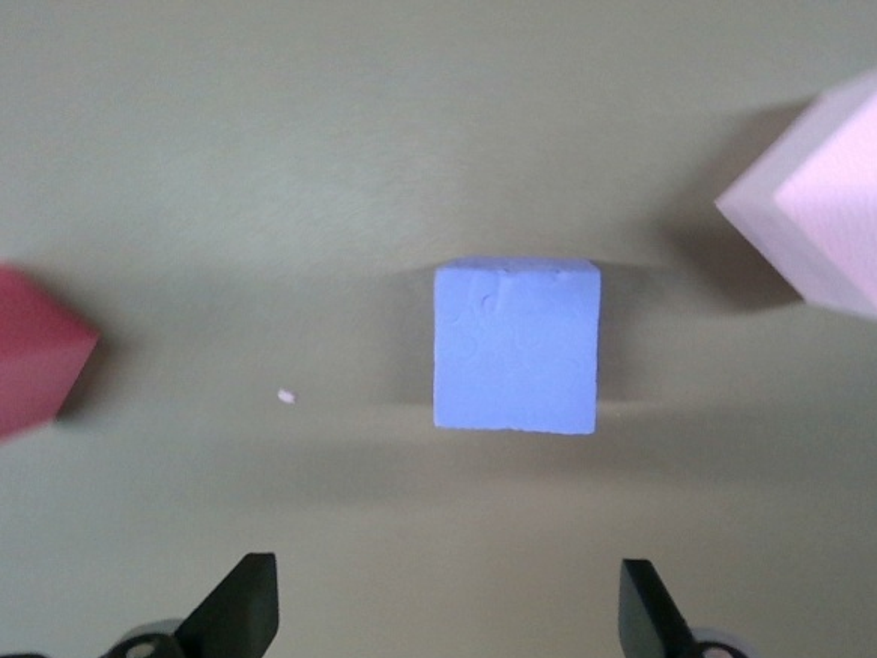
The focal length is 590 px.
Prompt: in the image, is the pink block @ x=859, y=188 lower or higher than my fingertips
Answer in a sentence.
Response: In the image, the pink block @ x=859, y=188 appears higher than the fingertips.

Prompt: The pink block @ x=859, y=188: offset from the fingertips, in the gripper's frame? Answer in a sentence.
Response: The gripper should go 125 mm right, 116 mm up and 24 mm forward.

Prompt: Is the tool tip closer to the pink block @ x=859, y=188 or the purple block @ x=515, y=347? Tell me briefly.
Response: The purple block is the nearer one.

